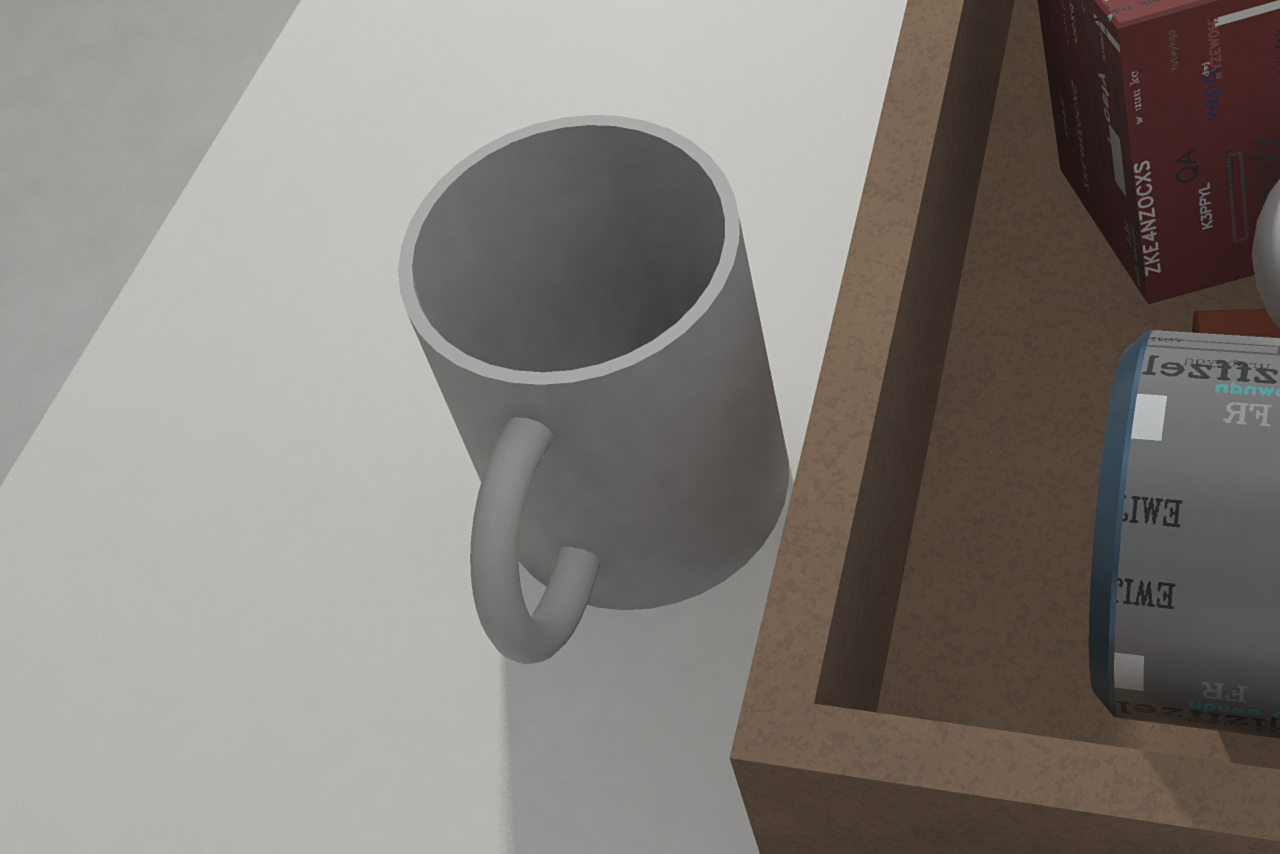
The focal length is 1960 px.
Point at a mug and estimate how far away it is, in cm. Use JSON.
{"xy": [620, 433], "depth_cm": 40.4}
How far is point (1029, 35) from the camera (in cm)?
54.1
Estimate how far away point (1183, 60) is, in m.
0.421
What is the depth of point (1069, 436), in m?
0.465
